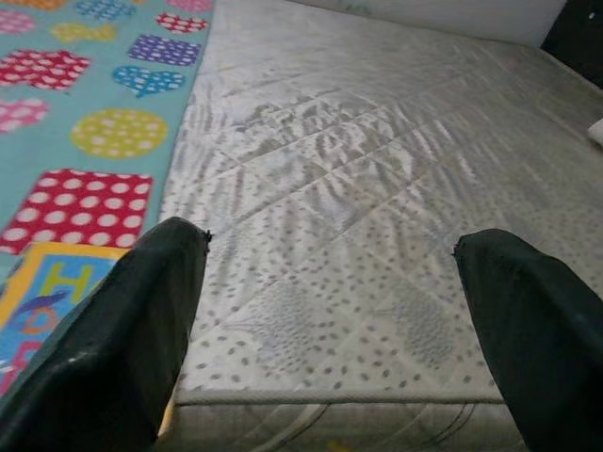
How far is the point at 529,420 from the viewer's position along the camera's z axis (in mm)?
73

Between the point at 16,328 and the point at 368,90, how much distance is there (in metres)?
0.75

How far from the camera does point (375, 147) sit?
2.186 ft

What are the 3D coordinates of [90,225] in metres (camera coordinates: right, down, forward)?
(-0.234, 0.002, 0.426)

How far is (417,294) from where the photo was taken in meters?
0.44

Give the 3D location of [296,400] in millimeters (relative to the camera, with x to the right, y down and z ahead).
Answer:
(-5, 151, 330)

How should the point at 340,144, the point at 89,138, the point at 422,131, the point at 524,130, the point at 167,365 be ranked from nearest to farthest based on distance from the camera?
the point at 167,365
the point at 89,138
the point at 340,144
the point at 422,131
the point at 524,130

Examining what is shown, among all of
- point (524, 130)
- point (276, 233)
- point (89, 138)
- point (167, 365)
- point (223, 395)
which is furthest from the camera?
point (524, 130)

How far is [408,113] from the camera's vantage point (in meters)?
0.80

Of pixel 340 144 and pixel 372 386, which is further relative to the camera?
pixel 340 144

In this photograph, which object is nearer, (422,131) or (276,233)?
(276,233)

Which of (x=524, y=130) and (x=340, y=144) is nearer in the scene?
(x=340, y=144)

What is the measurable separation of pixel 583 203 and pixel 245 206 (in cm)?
58.9

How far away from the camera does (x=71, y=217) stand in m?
0.43

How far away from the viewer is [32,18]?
30.45 inches

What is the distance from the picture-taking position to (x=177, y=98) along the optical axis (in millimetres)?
662

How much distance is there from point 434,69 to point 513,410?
1122 millimetres

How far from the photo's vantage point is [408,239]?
50.6 cm

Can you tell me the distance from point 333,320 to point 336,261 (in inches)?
3.24

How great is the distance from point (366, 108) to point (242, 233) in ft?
1.46

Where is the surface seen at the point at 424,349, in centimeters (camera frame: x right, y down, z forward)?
(12.3, 12.7, 38.9)

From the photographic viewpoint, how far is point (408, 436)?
0.35 m

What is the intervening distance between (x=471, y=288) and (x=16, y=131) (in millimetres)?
616
